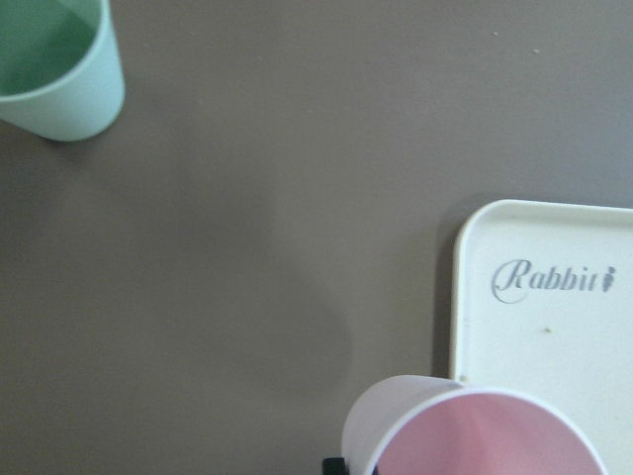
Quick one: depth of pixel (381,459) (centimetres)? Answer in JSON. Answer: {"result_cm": 20.0}
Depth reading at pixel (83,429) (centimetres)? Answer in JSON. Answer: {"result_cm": 22.8}
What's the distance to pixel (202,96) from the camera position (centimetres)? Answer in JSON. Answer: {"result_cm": 25.5}
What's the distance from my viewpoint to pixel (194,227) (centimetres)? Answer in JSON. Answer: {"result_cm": 24.7}
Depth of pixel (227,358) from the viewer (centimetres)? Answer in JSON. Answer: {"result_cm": 24.3}
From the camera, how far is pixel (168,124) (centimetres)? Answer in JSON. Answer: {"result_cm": 25.0}
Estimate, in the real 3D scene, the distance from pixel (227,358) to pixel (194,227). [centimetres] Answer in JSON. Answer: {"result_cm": 7.2}
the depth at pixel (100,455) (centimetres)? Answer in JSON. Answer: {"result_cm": 22.8}
